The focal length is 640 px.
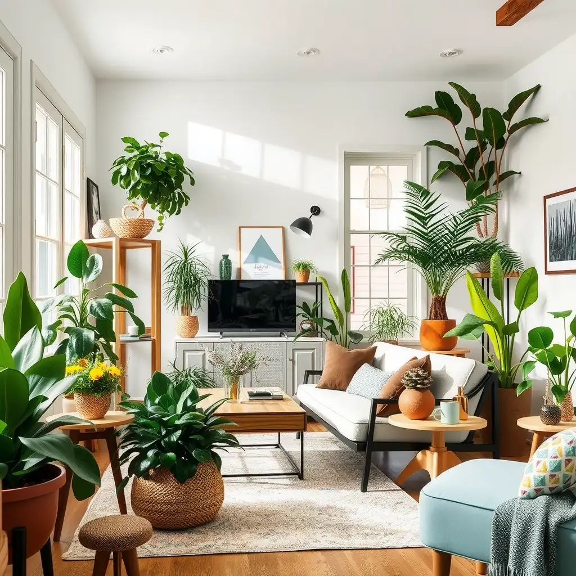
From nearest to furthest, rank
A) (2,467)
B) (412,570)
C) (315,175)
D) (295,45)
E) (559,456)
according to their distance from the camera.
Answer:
(2,467) → (559,456) → (412,570) → (295,45) → (315,175)

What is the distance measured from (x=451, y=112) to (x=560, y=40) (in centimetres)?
109

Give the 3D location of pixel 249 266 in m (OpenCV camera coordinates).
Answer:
(-0.36, -0.20, 6.04)

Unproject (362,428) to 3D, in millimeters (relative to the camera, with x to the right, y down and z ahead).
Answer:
(441, 834, 3777)

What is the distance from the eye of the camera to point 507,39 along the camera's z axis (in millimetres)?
4988

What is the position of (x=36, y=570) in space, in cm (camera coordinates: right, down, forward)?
(-106, 119, 269)

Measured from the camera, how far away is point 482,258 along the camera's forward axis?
5.30 metres

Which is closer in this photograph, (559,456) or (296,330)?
(559,456)

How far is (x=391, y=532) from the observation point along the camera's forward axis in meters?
3.09

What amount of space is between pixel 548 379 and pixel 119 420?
308cm

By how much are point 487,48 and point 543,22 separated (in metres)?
0.62

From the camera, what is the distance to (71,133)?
499 centimetres

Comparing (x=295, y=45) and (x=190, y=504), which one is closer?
(x=190, y=504)

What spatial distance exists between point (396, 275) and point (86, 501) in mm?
3747

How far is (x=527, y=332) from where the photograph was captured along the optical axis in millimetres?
5641

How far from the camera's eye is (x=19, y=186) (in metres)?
3.57

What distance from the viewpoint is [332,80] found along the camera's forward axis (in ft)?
20.0

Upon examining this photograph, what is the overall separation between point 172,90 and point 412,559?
4.74 metres

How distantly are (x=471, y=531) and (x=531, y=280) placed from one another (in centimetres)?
276

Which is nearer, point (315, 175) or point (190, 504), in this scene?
point (190, 504)

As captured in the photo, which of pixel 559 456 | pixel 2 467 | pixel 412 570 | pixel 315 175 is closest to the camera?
pixel 2 467

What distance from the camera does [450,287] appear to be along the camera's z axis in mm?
5840

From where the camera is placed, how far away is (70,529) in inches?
124
